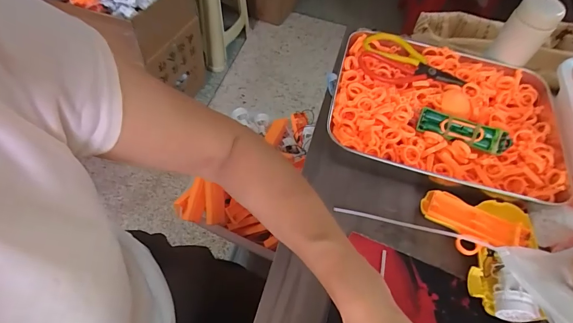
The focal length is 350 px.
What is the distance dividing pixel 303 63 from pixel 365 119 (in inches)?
50.61

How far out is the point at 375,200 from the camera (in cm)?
46.7

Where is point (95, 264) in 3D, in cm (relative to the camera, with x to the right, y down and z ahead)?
(-13.4, 7.3, 24.3)

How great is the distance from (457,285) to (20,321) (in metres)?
0.395

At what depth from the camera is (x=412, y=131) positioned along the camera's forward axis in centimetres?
47.2

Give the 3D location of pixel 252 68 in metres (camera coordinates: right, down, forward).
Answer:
(-0.163, -0.445, 1.660)

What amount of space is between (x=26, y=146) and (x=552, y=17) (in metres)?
0.616

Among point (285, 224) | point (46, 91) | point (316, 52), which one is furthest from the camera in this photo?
point (316, 52)

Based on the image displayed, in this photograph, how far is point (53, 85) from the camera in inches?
7.58

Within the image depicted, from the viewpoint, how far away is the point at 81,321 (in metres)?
0.229

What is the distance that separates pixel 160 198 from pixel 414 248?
3.235 feet

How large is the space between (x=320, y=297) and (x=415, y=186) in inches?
7.57

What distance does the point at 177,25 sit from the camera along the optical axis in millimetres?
1149

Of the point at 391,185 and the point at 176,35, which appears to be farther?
the point at 176,35

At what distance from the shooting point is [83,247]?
0.754ft

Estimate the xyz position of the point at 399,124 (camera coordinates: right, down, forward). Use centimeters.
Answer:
(15.4, -5.0, 47.5)

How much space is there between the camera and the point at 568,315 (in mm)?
312

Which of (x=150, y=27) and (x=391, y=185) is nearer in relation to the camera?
(x=391, y=185)

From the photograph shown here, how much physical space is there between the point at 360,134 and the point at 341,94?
6.7 cm

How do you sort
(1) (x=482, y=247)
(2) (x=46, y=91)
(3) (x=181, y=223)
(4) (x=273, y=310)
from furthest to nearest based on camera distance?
1. (3) (x=181, y=223)
2. (1) (x=482, y=247)
3. (4) (x=273, y=310)
4. (2) (x=46, y=91)

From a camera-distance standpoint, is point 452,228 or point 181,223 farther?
point 181,223

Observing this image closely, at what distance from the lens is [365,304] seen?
9.62 inches

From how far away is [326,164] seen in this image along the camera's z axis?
0.475 metres
